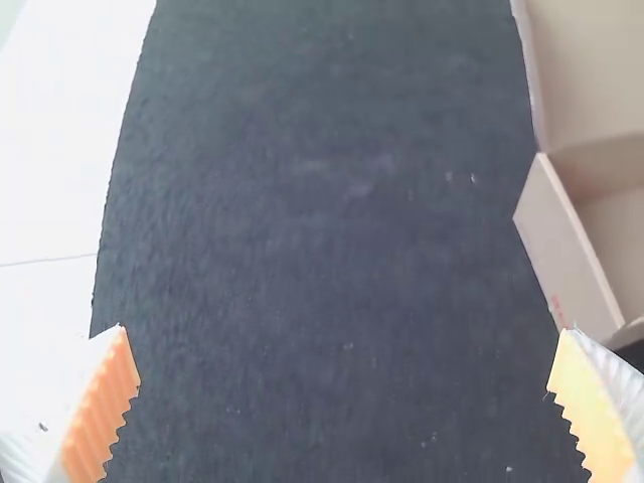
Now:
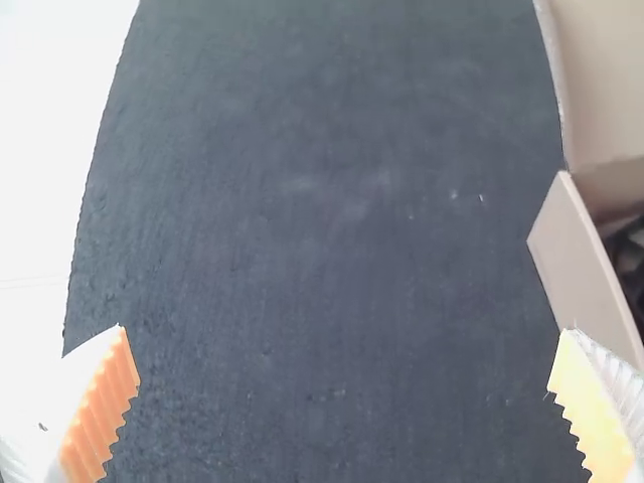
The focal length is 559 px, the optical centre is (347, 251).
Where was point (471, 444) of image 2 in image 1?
[466, 393]
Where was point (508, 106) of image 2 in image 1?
[497, 96]
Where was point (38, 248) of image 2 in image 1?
[67, 226]
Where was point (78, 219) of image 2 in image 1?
[106, 202]
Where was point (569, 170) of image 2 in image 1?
[544, 152]
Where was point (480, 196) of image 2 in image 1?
[472, 178]
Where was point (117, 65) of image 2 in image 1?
[137, 63]
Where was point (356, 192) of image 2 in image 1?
[361, 173]
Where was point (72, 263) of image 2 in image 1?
[101, 240]
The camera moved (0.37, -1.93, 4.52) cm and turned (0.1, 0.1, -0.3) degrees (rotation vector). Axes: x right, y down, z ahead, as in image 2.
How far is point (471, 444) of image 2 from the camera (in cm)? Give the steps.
Match in image 1: (466, 393)
Lens distortion: too large to triangulate
Estimated depth ≈ 30.6 cm
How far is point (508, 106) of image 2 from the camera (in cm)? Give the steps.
Match in image 1: (497, 96)
Lens distortion: too large to triangulate
Estimated depth ≈ 42.5 cm
